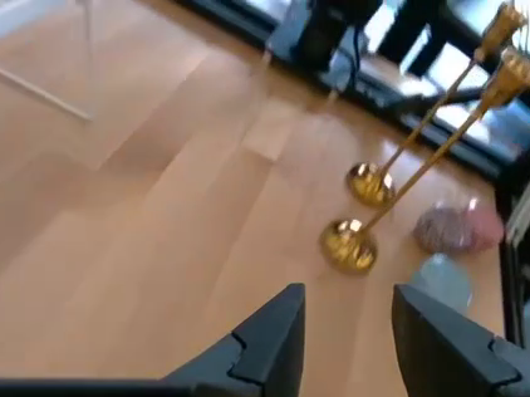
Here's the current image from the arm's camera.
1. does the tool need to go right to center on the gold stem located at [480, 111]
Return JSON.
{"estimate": true}
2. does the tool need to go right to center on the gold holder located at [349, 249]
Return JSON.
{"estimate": true}
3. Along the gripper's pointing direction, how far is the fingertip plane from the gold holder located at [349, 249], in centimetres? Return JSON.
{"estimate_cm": 30.7}
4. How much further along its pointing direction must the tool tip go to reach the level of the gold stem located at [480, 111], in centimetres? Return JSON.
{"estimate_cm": 21.9}
